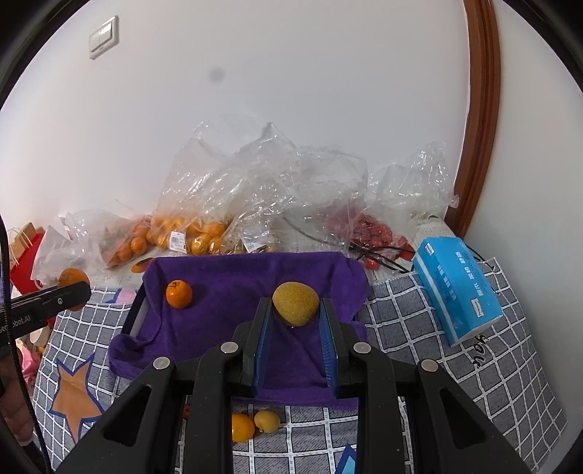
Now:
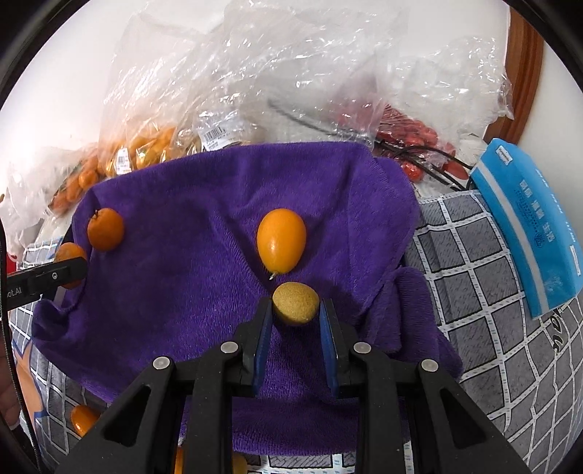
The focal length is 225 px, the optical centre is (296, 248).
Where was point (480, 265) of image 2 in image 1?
[409, 317]
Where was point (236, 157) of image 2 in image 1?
[268, 259]
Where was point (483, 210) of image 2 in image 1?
[415, 285]
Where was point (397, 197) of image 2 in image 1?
[355, 286]
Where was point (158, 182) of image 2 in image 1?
[215, 267]
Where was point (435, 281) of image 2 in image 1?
[378, 328]
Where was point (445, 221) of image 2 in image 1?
[388, 294]
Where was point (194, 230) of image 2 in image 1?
[245, 301]
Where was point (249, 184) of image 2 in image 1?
[276, 276]
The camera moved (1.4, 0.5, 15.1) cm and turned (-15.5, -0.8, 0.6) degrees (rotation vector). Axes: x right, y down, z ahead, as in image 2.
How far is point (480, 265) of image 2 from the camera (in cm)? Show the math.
In image 1: (409, 317)
Lens distortion: too large to triangulate
Depth by eye ≈ 13.1 cm
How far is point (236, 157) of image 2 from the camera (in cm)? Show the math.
In image 1: (268, 259)
Lens distortion: too large to triangulate
Depth by eye ≈ 17.7 cm
